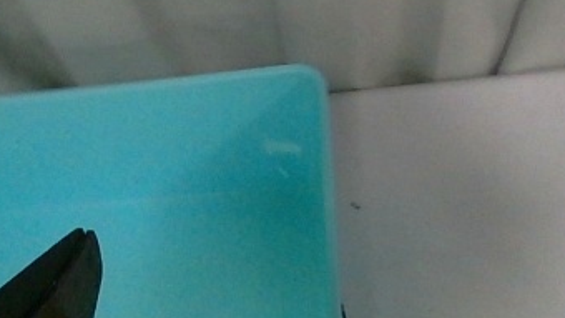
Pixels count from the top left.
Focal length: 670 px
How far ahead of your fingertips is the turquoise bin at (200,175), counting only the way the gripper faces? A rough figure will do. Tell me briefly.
8 inches more.

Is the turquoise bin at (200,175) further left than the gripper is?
yes

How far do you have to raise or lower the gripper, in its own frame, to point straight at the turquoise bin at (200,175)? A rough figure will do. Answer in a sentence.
The gripper should go 6 inches down.

